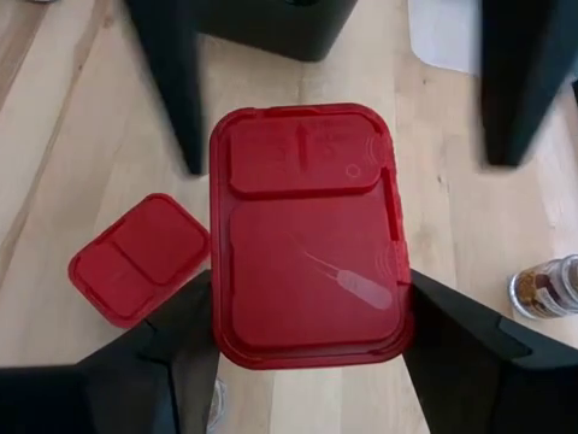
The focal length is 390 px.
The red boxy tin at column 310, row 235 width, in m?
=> 0.045 m wide.
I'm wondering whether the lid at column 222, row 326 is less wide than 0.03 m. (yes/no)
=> No.
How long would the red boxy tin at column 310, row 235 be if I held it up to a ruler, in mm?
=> Around 63 mm long.
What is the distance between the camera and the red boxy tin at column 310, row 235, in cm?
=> It's about 9.1 cm away.
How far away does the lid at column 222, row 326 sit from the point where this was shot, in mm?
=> Its depth is about 87 mm.
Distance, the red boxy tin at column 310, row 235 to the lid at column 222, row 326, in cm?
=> I get 2.9 cm.
